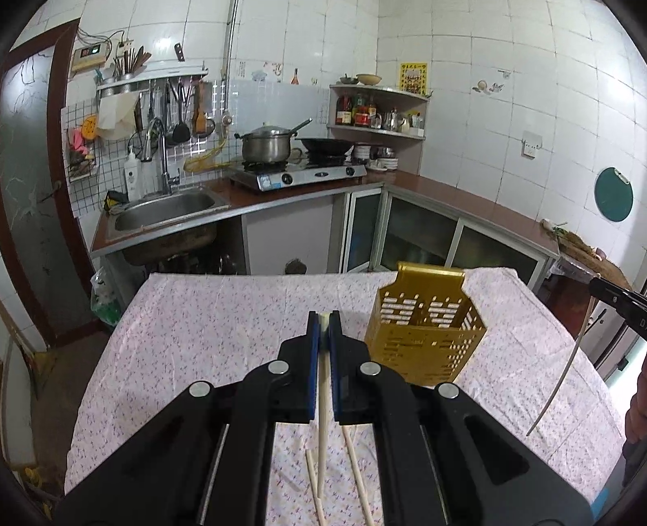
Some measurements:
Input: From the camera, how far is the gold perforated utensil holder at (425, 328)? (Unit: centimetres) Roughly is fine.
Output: It's roughly 28 centimetres from the lens.
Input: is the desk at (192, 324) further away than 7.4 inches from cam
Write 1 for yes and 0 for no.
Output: 1
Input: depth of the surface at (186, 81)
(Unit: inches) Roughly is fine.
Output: Roughly 35 inches from the viewpoint.
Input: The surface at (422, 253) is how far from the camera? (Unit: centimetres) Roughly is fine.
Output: It's 147 centimetres away.
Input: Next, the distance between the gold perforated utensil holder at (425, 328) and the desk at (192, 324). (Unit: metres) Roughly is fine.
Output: The distance is about 0.39 metres.
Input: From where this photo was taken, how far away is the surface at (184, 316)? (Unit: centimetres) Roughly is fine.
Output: 42 centimetres from the camera.
